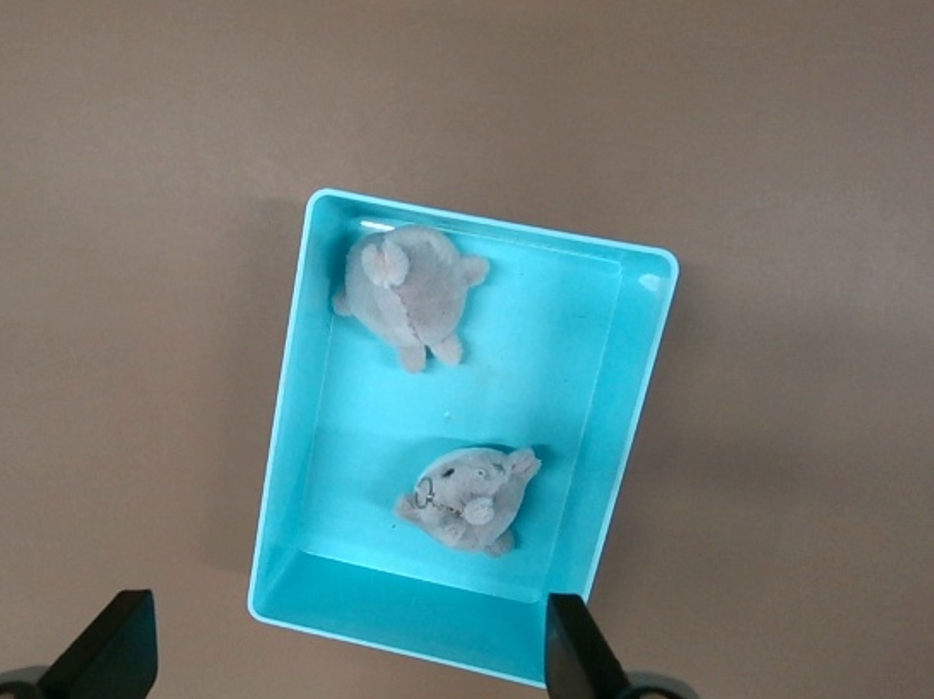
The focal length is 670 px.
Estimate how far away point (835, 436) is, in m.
0.52
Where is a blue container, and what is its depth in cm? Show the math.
Pixel: (288, 428)
Edges: (277, 410), (623, 472)
Size in the image = sqrt((623 - 277)**2 + (472 - 410)**2) = 352 px
Physical size ~ 24.4 cm
Distance = focal length * physical size / size in the image = 670 * 24.4 / 352 = 46.4 cm
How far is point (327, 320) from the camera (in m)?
0.54
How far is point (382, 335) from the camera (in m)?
0.50
